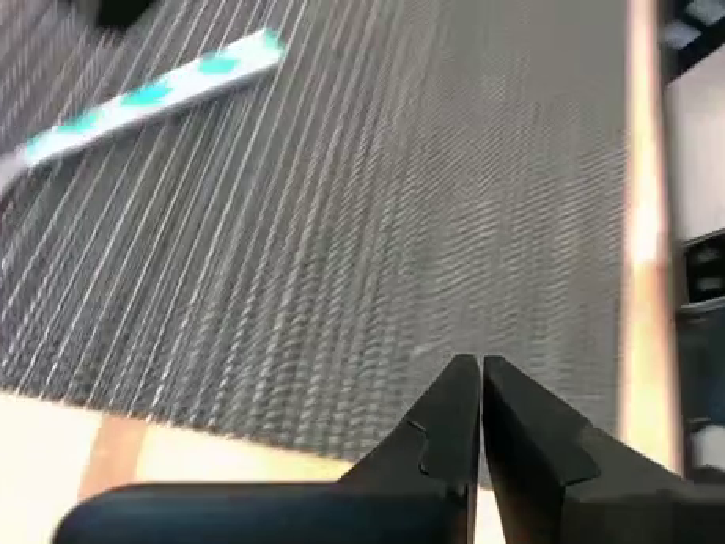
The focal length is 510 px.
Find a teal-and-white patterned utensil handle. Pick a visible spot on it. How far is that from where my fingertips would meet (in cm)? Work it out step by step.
Where the fingertips would meet: pixel (480, 377), depth ~ 11.0 cm
Teal-and-white patterned utensil handle: pixel (231, 65), depth ~ 24.2 cm
Forward = object depth - fingertip depth = 24.2 - 11.0 = 13.2 cm
Right of the fingertips ~ -10.7 cm
Down from the fingertips ~ -12.6 cm
Distance = sqrt(forward**2 + right**2 + down**2) = sqrt(13.2**2 + (-10.7)**2 + (-12.6)**2) = 21.2 cm
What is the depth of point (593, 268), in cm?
31.1
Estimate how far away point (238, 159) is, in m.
0.23
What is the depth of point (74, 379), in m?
0.19
